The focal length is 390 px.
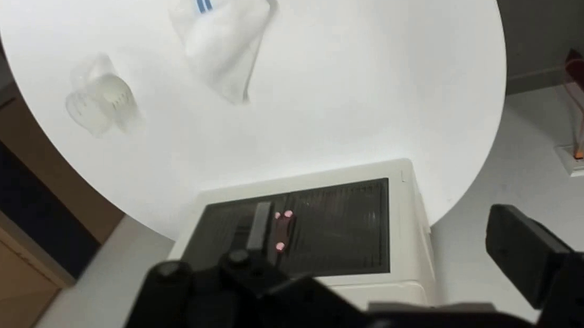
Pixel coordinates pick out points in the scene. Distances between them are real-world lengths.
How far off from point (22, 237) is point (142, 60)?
35.06 inches

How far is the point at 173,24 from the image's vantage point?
2.239 feet

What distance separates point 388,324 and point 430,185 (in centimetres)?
76.0

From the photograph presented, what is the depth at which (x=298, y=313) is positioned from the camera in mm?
86

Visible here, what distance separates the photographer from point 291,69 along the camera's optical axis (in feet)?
2.308

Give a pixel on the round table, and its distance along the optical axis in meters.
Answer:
(339, 89), 0.709 meters

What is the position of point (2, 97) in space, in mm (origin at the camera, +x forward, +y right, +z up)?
(1322, -948, 217)

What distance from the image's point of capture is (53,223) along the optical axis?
137.6cm

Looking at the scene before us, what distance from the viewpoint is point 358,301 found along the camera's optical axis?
1.752 feet

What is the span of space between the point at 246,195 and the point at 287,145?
14.6 cm

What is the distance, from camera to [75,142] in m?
0.931

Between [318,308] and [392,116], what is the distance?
66.8 cm

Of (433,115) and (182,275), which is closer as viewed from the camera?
(182,275)

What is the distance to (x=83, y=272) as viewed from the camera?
1.428m

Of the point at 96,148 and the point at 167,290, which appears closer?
the point at 167,290

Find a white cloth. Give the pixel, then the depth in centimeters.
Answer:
(222, 41), 64.5 centimeters

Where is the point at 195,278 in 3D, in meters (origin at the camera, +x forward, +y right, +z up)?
(0.109, -0.027, -0.032)

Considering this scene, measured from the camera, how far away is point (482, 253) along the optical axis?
33.57 inches

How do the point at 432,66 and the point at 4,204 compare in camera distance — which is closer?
the point at 432,66
